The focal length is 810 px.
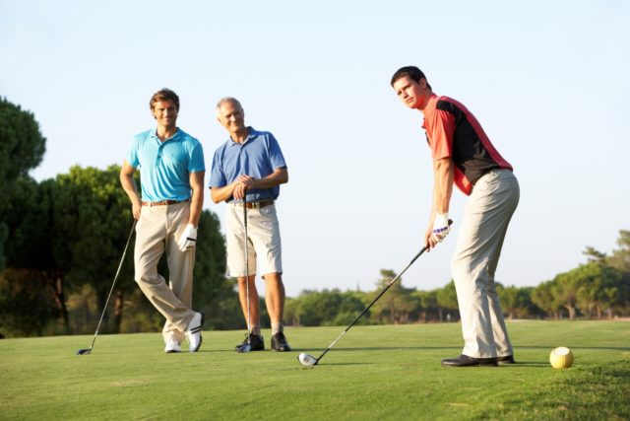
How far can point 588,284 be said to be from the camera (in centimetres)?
7012

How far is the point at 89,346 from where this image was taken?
34.8 ft

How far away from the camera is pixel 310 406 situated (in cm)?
470

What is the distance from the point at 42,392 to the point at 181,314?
343 centimetres

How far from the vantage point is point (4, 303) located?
39.4 meters

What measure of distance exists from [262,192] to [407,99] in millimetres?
2635

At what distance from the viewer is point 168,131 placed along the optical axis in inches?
354

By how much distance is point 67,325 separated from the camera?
38406 millimetres

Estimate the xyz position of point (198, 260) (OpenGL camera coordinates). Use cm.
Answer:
(-597, -257, -4159)

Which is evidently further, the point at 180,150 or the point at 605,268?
the point at 605,268

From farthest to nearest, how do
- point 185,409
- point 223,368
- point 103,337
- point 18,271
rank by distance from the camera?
point 18,271
point 103,337
point 223,368
point 185,409

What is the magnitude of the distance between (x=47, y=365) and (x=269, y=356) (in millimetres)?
2081

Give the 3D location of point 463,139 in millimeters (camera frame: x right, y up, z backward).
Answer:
(1181, 565, -6484)

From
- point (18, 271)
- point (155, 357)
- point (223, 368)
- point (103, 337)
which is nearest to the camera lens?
point (223, 368)

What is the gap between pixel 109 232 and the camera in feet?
126

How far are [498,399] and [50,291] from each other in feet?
130

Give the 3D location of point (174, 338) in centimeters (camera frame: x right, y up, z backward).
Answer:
(-155, -141, -897)

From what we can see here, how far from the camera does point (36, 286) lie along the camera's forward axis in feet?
134

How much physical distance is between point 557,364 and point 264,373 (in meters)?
2.25

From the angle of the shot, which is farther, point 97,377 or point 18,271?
point 18,271

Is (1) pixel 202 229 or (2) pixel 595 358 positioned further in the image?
(1) pixel 202 229

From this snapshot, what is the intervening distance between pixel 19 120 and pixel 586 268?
5272 centimetres

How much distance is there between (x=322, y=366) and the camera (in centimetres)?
667
